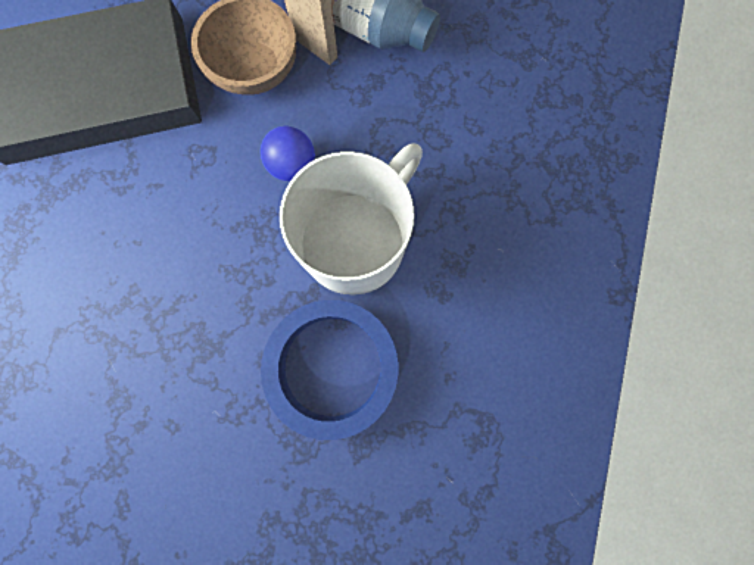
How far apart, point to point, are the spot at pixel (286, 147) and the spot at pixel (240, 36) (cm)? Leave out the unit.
14
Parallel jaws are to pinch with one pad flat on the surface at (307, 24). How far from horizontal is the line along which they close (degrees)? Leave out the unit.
0
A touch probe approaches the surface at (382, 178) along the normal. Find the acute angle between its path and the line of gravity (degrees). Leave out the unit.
90
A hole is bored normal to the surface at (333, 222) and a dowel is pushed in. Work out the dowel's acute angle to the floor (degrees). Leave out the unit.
90
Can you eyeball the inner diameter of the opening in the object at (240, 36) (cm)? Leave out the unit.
8
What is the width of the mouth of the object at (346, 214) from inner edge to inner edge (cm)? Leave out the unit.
8
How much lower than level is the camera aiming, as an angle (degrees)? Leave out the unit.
80
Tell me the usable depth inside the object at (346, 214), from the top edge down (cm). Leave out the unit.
7
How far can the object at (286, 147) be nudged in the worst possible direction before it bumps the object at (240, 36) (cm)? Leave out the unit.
4
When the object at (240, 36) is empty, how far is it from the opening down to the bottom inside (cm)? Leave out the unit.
3
